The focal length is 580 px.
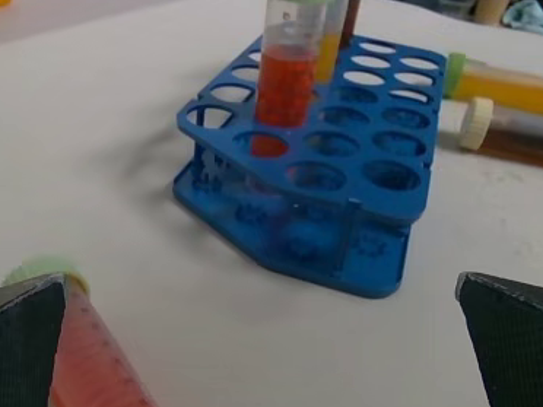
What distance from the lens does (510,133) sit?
0.41 meters

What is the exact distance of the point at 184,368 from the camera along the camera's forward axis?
21.5 cm

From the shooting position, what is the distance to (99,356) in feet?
0.61

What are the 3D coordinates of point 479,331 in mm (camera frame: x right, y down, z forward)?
(34, 21, 98)

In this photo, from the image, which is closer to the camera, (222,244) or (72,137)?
(222,244)

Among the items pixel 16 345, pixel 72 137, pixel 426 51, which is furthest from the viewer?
pixel 426 51

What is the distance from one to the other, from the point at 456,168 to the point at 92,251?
0.24m

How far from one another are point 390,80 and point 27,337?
0.34m

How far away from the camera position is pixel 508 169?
1.315 feet

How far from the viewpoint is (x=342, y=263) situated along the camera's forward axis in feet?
0.88

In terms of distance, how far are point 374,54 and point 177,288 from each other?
0.25 meters

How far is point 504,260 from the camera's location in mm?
309

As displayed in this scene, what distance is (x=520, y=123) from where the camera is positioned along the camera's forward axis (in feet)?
1.34

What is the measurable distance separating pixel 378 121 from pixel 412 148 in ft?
0.08

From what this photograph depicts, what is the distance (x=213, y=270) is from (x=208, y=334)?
42 millimetres

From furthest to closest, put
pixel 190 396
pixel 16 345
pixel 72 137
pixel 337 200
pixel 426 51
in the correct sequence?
pixel 426 51, pixel 72 137, pixel 337 200, pixel 190 396, pixel 16 345

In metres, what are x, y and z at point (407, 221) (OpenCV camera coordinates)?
(0.056, 0.008, 0.249)

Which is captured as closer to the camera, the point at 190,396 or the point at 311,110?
the point at 190,396

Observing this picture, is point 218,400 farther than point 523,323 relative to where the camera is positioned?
Yes

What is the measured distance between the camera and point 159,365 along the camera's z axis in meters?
0.21

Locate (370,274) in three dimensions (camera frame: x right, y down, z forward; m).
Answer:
(0.045, 0.034, 0.276)

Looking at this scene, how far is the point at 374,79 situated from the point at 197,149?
0.664 ft

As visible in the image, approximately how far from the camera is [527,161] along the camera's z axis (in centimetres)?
41.8
